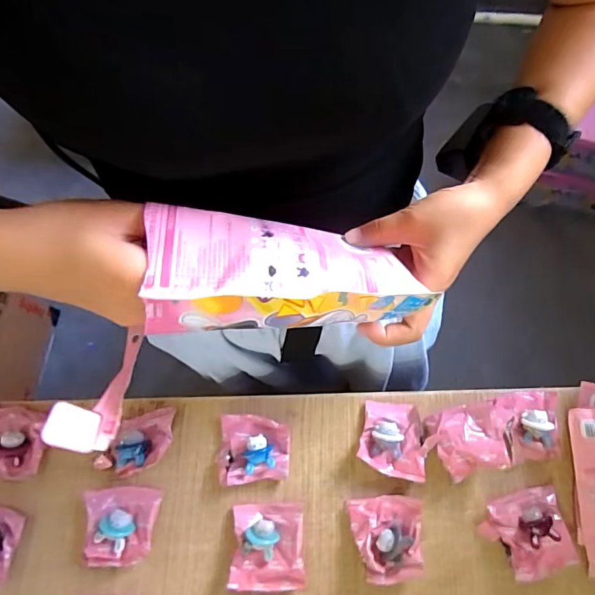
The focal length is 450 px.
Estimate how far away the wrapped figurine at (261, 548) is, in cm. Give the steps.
Endpoints: (265, 503), (265, 593)
True size: about 9.1 cm
Size in pixels = 593 - 503 = 90 px
Depth = focal length * true size / size in pixels = 450 * 9.1 / 90 = 45.5 cm
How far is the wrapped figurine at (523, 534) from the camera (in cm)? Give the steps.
Endpoints: (510, 493), (544, 578)
True size: about 9.3 cm
Size in pixels = sqrt((544 - 510)^2 + (578 - 493)^2) = 92 px
Depth = focal length * true size / size in pixels = 450 * 9.3 / 92 = 45.5 cm
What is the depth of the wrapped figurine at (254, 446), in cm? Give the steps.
Endpoints: (249, 414), (249, 484)
True size: about 7.6 cm
Size in pixels = 484 - 414 = 70 px
Depth = focal length * true size / size in pixels = 450 * 7.6 / 70 = 48.9 cm
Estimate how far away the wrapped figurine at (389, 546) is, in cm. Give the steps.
Endpoints: (384, 495), (384, 586)
True size: about 9.3 cm
Size in pixels = 586 - 495 = 91 px
Depth = focal length * true size / size in pixels = 450 * 9.3 / 91 = 46.0 cm
